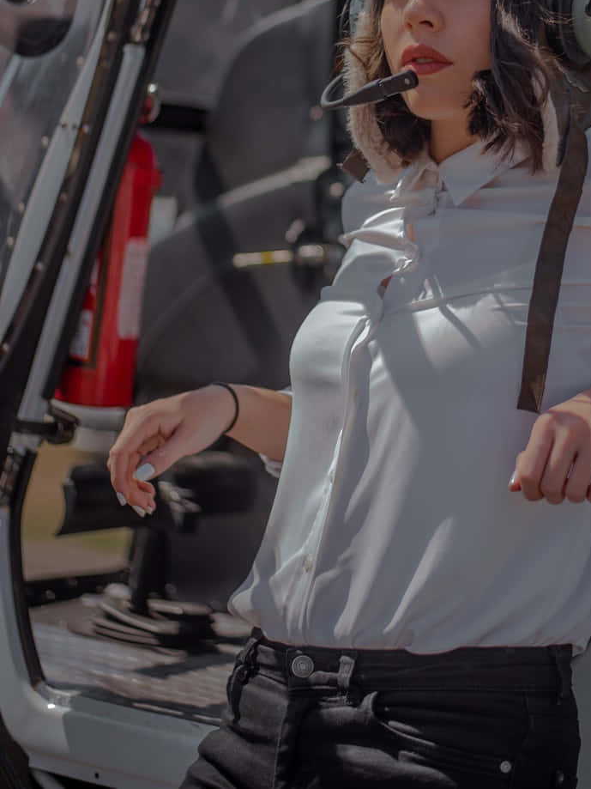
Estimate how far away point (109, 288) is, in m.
3.238
